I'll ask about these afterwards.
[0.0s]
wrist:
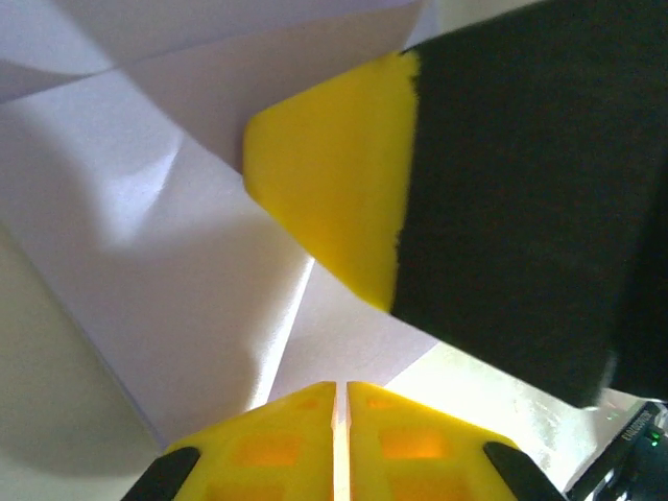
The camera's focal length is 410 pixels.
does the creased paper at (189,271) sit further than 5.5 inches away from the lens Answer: No
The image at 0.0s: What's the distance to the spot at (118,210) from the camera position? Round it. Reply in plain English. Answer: 3 inches or so.
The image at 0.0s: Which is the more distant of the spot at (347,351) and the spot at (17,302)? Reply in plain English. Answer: The spot at (347,351) is farther.
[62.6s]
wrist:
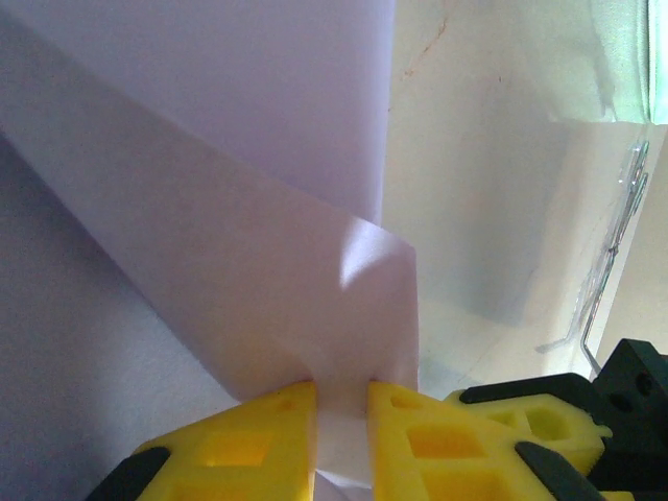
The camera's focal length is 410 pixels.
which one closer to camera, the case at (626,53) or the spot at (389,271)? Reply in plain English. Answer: The nearer one is the spot at (389,271).
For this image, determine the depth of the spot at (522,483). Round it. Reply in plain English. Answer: That's 2 inches.
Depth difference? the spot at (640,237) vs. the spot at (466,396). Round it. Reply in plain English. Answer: About 17 inches further away.
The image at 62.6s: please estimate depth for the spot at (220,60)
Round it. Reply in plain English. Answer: Looks like 3 inches.
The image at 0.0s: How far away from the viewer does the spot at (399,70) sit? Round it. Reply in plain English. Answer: Its depth is about 2 inches.
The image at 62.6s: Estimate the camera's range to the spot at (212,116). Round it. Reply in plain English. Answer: Somewhere near 3 inches.
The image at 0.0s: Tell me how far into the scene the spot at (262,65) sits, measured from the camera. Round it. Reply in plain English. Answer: 3 inches or so.
